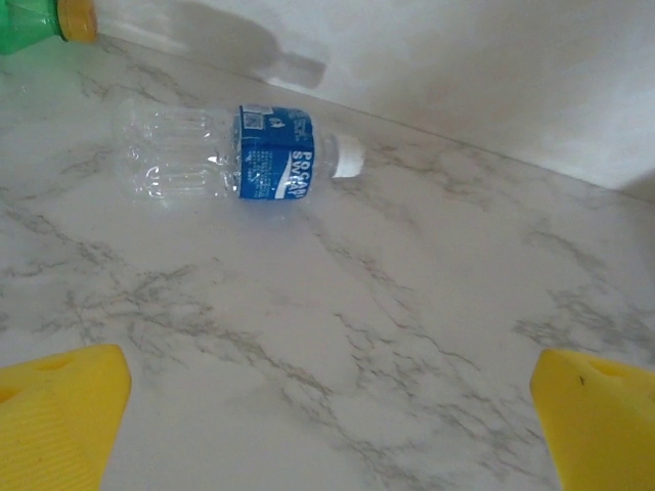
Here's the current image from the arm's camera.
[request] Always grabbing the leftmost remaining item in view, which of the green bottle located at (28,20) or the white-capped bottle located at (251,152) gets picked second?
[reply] the white-capped bottle
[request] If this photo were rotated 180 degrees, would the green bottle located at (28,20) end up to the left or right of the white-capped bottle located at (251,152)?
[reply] right
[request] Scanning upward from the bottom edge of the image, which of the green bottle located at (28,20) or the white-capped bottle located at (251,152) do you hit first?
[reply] the white-capped bottle
